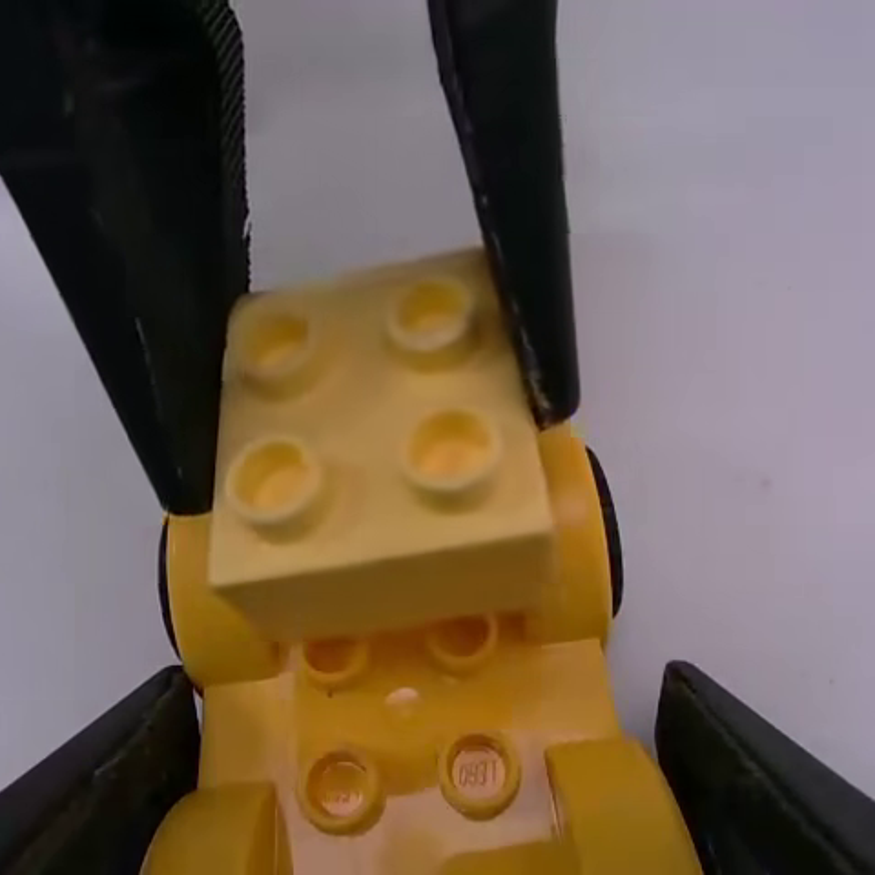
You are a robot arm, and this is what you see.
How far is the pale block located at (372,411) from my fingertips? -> approximately 1.7 inches
